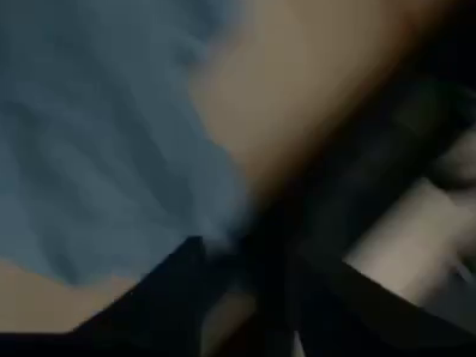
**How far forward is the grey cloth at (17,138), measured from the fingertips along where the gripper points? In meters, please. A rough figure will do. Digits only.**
0.04

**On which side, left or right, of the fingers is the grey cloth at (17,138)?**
left

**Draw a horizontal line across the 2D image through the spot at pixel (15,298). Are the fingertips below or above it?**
above

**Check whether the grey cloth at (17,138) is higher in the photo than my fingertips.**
yes

